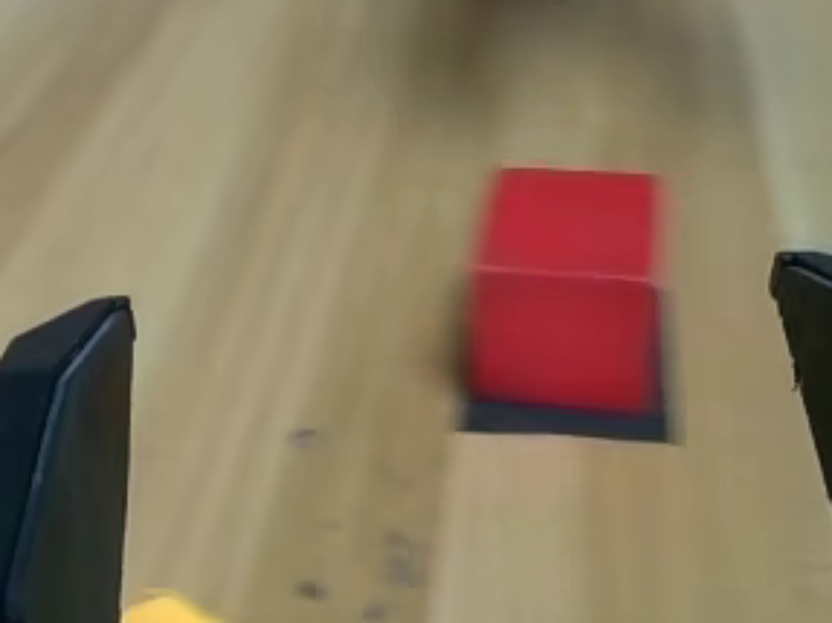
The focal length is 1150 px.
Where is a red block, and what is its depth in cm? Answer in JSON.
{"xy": [563, 285], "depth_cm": 24.4}
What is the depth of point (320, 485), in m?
0.254
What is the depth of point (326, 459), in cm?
26.0
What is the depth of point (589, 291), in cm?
24.3
